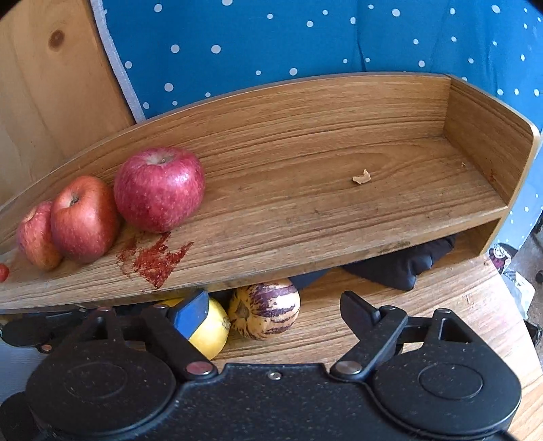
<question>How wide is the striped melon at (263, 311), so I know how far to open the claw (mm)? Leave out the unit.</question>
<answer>51</answer>
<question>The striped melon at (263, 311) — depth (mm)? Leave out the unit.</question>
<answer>157</answer>
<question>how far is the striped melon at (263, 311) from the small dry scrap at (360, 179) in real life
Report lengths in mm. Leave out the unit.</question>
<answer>119</answer>
